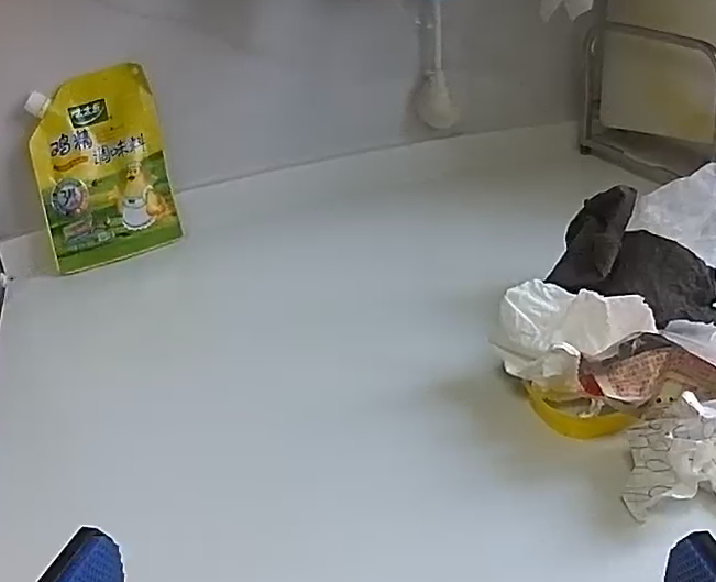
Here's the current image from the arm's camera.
- Q: distance between the printed wrapper seen at column 661, row 375 and the spot at pixel column 395, row 67 in cm? Number only.
= 47.4
- The white counter seen at column 287, row 491 is how far from the camera in cm? Number only.
= 32.9
- Does the photo show a dark rag?
= yep
